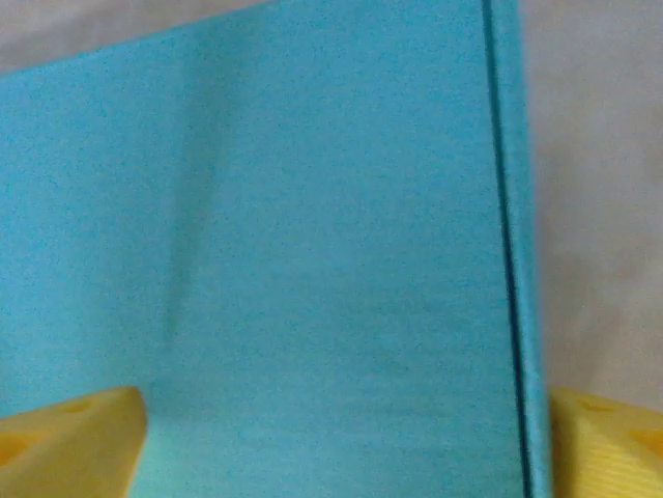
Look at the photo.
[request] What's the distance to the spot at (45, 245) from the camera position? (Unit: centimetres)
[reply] Roughly 13.0 cm.
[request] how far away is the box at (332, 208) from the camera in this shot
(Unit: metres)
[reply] 0.108 m from the camera.
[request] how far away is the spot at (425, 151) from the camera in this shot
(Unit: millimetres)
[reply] Roughly 102 mm.
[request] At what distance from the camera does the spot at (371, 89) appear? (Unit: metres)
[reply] Approximately 0.106 m.
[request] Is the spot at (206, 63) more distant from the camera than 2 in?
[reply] yes
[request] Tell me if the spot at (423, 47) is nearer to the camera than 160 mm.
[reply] yes
